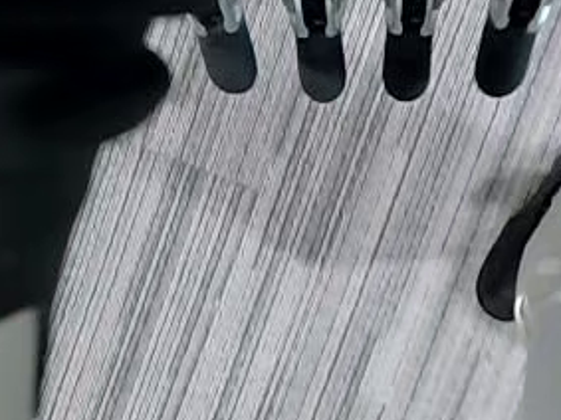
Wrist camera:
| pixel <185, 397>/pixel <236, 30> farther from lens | Pixel <185, 397> |
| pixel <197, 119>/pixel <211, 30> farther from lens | Pixel <197, 119> |
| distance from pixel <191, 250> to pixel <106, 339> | 0.118 metres |
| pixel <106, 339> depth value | 0.603 metres |
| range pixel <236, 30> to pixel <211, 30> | 0.007 metres |
